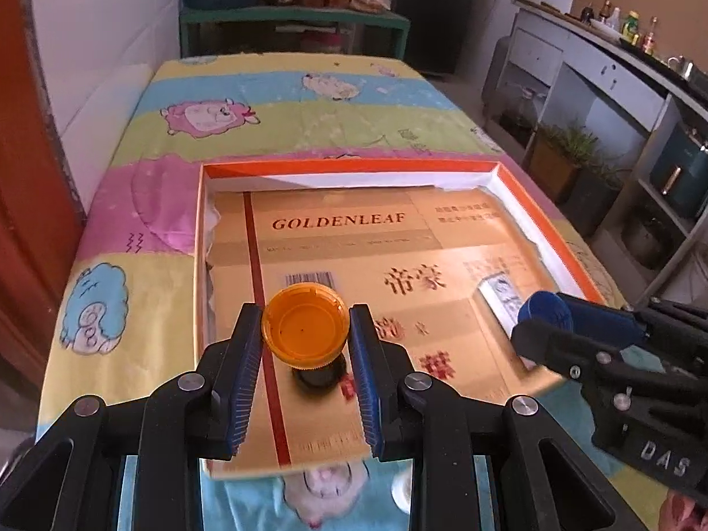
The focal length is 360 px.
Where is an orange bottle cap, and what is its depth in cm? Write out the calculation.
Position in the image: (304, 325)
Endpoints: (305, 282), (305, 370)
Size in the image = 370 - 282 = 88 px
True size ~ 3.2 cm
Distance from the camera = focal length * true size / size in the image = 360 * 3.2 / 88 = 13.1 cm
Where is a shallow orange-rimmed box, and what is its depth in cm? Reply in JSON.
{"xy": [348, 167], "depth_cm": 30.9}
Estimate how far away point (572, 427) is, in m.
0.163
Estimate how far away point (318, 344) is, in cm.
12.0
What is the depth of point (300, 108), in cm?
45.0
